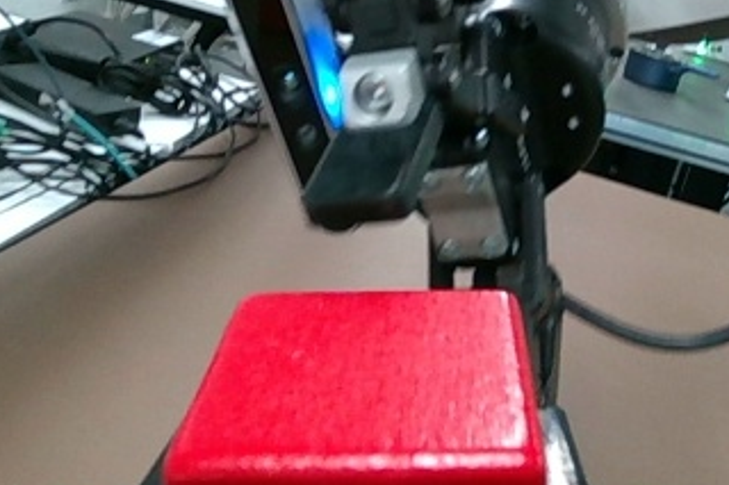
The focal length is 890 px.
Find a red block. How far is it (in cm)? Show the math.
Location: (356, 463)
Edge pixels: (165, 473), (543, 473)
Apparent size = 543 − 165 = 378 px
Physical size ≈ 4.8 cm
Depth = focal length × physical size / apparent size = 890 × 4.8 / 378 = 11.3 cm
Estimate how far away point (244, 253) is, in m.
0.85
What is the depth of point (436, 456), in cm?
11.1
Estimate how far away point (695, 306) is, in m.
1.00
